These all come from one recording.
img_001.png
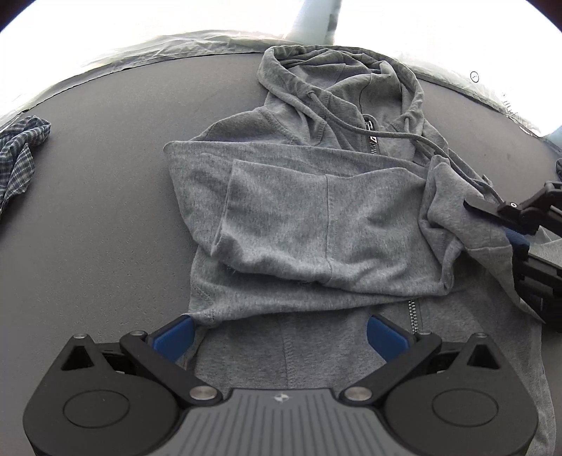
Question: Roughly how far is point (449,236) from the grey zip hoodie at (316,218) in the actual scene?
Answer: I get 0.111m.

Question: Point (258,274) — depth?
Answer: I'd estimate 0.173m.

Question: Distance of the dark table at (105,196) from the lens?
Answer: Its depth is about 0.215m.

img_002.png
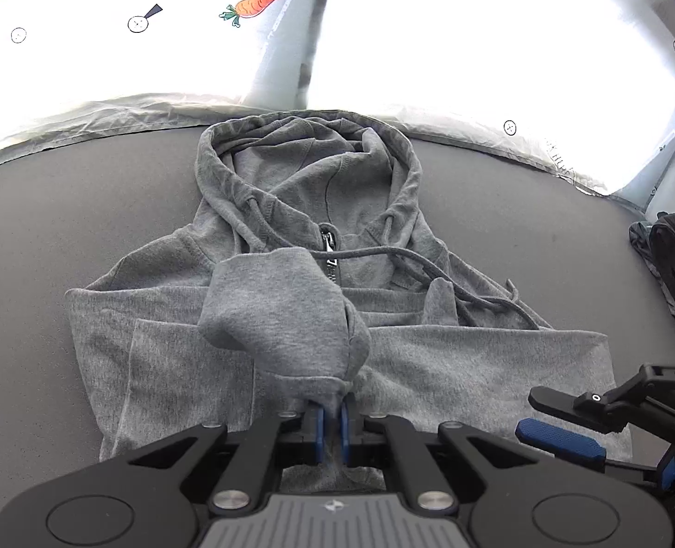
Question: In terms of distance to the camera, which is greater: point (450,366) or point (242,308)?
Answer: Point (450,366) is the farther one.

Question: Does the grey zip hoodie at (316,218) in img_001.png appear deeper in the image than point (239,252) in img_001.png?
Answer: yes

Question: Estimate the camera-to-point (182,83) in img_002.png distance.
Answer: About 0.392m.

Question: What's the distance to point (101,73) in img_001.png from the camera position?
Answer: The camera is 0.334m from point (101,73) in img_001.png.

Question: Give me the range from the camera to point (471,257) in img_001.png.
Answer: I'd say 0.193m.

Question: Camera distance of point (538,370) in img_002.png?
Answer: Roughly 0.243m.

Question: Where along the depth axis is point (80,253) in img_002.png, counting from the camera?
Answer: Somewhere near 0.251m.

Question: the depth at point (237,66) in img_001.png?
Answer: Looks like 0.334m.

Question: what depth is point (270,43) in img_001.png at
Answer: Roughly 0.347m from the viewpoint.

